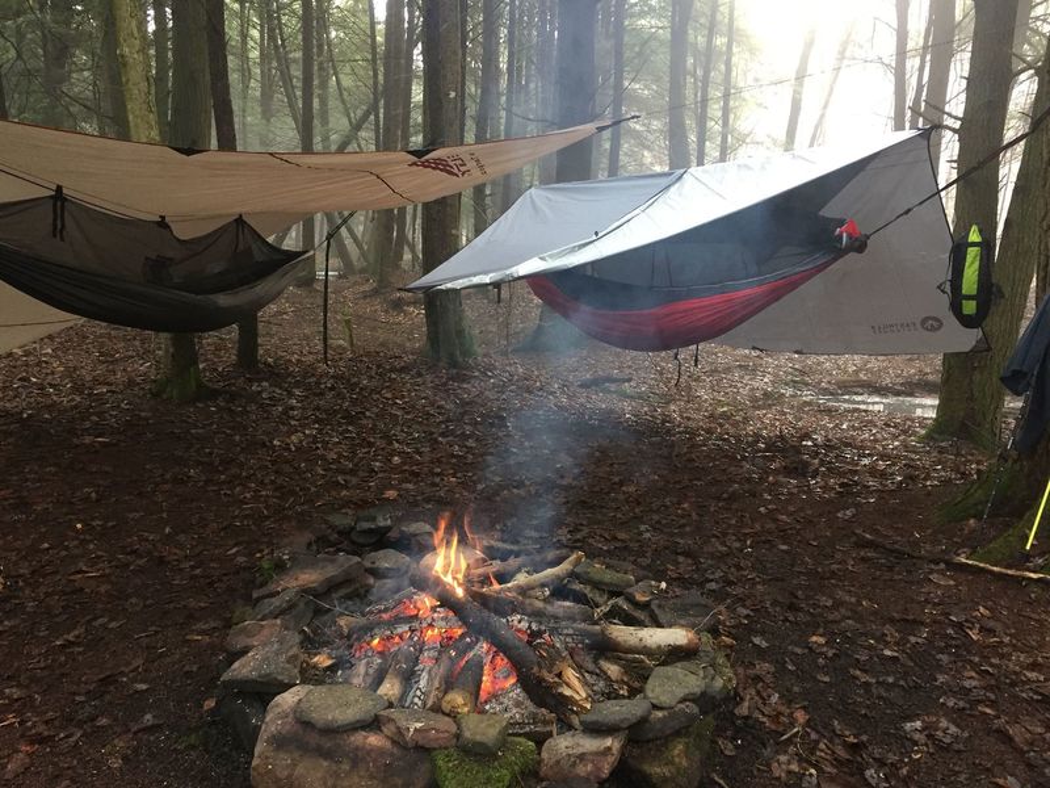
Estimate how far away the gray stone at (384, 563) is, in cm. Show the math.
Edges: (363, 564), (412, 561)
Actual size ≈ 19.3 cm
Size in pixels = √((412 - 363)² + (564 - 561)²) = 49 px
Focal length ≈ 620 px
Distance = focal length · actual size / size in pixels = 620 · 19.3 / 49 = 244.2 cm
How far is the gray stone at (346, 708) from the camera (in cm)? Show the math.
Edges: (294, 707), (387, 707)
Actual size ≈ 25.0 cm
Size in pixels = 387 - 294 = 93 px
Distance = focal length · actual size / size in pixels = 620 · 25.0 / 93 = 166.7 cm
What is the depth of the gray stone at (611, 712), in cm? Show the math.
Edges: (579, 718), (652, 710)
Actual size ≈ 19.9 cm
Size in pixels = √((652 - 579)² + (718 - 710)²) = 73 px
Distance = focal length · actual size / size in pixels = 620 · 19.9 / 73 = 169.0 cm
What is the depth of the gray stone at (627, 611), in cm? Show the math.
Edges: (608, 601), (651, 626)
Actual size ≈ 17.9 cm
Size in pixels = √((651 - 608)² + (626 - 601)²) = 50 px
Distance = focal length · actual size / size in pixels = 620 · 17.9 / 50 = 222.0 cm
